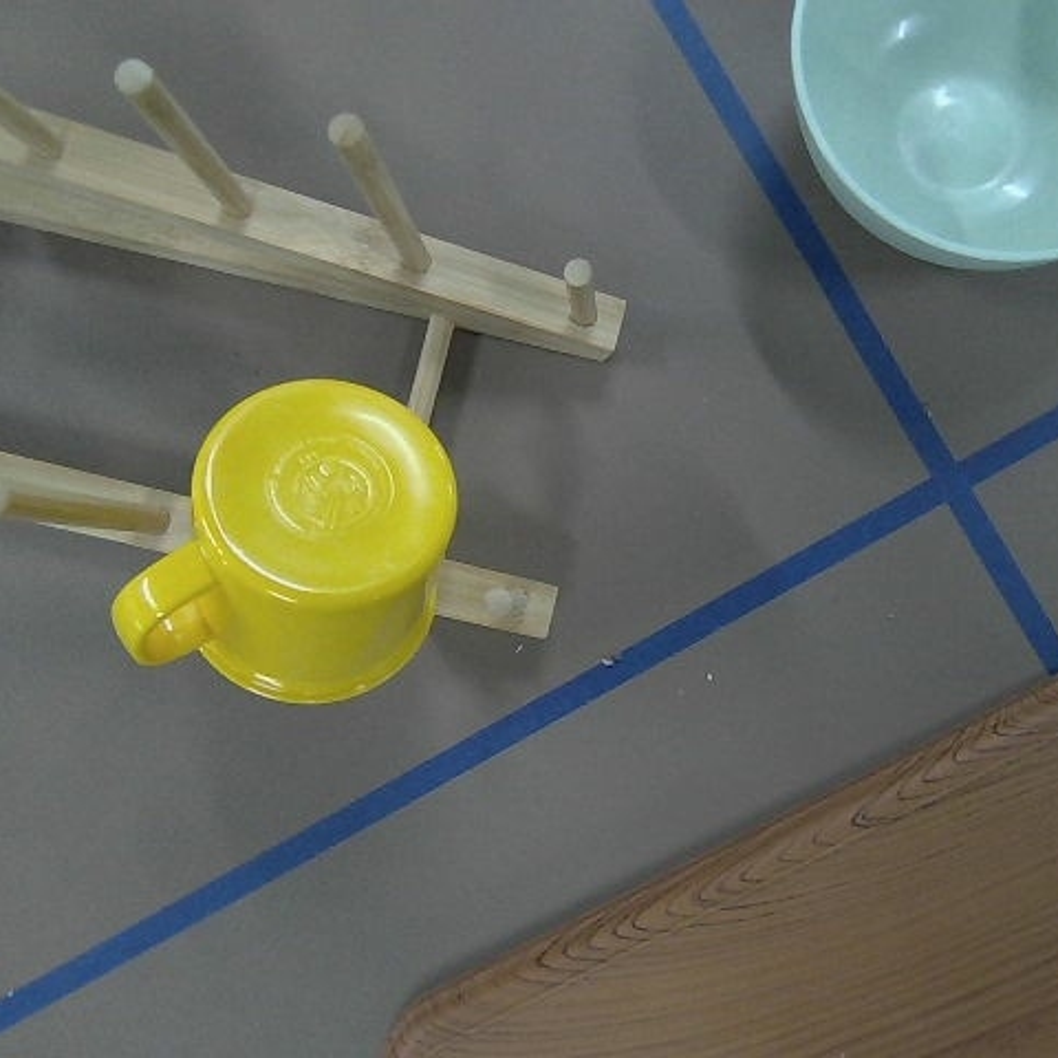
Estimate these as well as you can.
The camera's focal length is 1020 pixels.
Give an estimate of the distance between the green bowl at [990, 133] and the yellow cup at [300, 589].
Approximately 0.285 metres.

